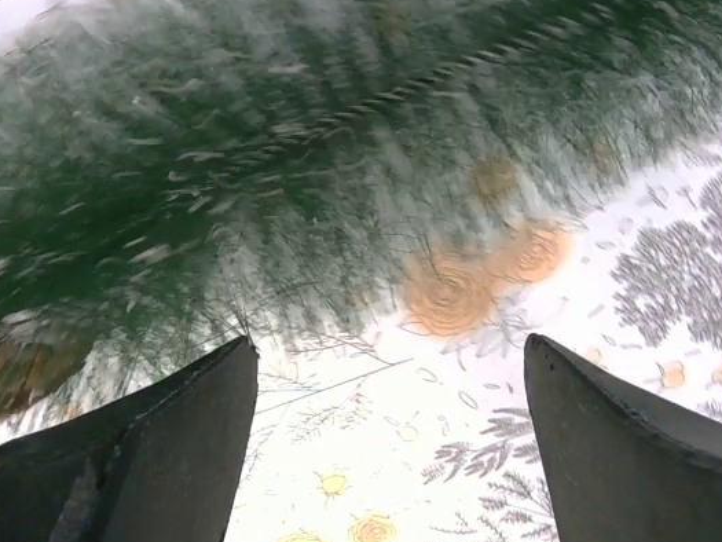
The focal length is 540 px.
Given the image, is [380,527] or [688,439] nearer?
[688,439]

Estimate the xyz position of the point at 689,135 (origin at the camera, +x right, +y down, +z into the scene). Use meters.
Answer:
(0.143, -0.059, 0.226)

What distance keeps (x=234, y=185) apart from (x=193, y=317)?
0.066 m

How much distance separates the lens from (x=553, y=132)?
22.9 centimetres

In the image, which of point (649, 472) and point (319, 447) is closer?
point (649, 472)

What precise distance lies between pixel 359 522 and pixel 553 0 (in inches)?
10.50

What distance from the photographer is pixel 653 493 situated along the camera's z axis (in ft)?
0.238

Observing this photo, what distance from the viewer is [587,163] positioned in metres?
0.232

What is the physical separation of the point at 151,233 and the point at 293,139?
78mm

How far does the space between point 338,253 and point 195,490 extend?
15.4 cm

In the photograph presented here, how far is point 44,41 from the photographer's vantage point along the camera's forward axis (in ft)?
0.761

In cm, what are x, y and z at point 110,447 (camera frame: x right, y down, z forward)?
(-3.6, 2.5, 7.8)

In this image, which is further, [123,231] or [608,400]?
[123,231]

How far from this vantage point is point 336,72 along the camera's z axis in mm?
229

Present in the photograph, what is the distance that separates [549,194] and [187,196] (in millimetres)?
161

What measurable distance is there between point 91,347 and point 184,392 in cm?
19.1

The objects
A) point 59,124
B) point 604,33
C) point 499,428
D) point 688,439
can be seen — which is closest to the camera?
point 688,439

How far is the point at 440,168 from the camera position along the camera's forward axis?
0.774 feet

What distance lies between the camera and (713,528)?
0.058 metres

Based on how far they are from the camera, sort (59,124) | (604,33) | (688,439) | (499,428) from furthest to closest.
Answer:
(499,428) → (59,124) → (604,33) → (688,439)

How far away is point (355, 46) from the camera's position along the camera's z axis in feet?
0.739

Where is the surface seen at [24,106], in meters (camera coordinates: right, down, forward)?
(-0.144, -0.070, 0.239)

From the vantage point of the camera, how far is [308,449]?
0.275 metres
